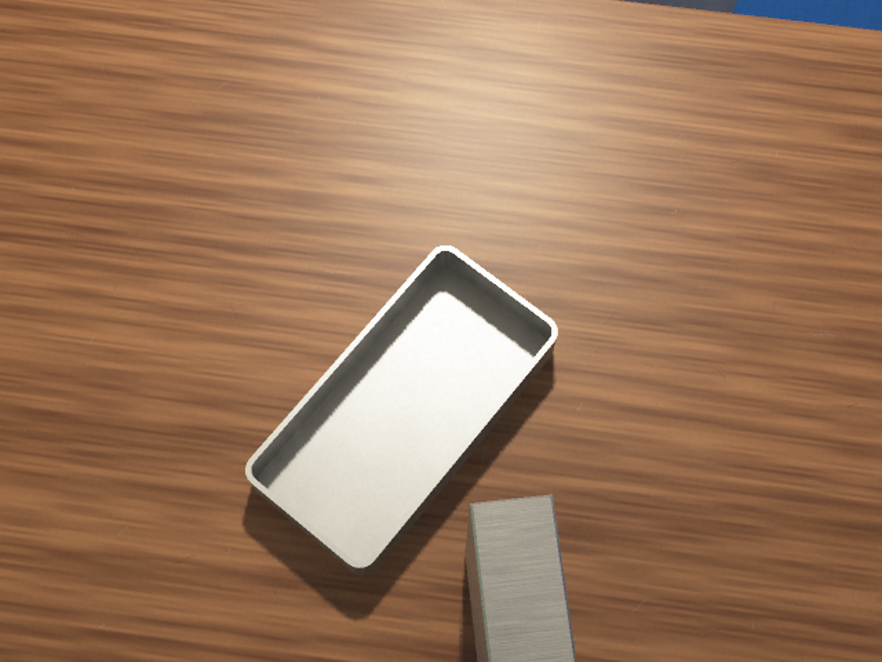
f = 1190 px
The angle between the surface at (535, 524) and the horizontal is 0 degrees.
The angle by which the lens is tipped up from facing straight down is 20 degrees.
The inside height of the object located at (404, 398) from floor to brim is 17 millimetres.
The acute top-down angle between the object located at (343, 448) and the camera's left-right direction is 51 degrees.
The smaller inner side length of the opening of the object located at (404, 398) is 55 millimetres.
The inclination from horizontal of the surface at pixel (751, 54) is 0 degrees.
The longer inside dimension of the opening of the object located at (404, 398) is 114 millimetres.
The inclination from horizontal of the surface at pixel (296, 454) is 0 degrees.
